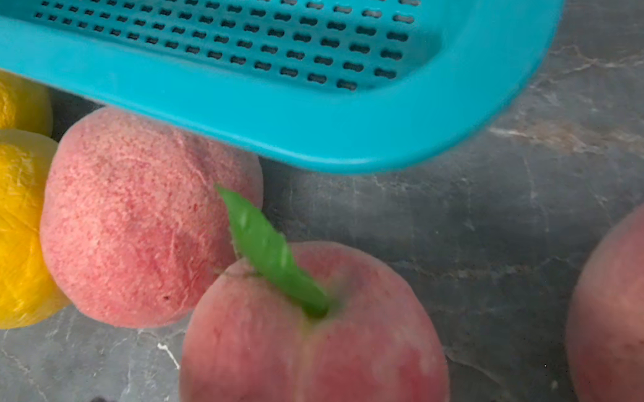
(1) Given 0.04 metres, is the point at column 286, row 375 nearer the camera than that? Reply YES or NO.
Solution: NO
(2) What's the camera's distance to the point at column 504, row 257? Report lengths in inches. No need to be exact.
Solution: 6 inches
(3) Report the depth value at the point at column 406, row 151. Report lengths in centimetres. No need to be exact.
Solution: 7 centimetres
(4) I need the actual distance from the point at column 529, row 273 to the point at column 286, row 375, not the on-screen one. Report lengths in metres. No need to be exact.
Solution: 0.10 metres
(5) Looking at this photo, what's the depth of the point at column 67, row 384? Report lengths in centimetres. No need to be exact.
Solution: 19 centimetres
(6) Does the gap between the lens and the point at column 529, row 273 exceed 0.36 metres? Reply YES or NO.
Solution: NO
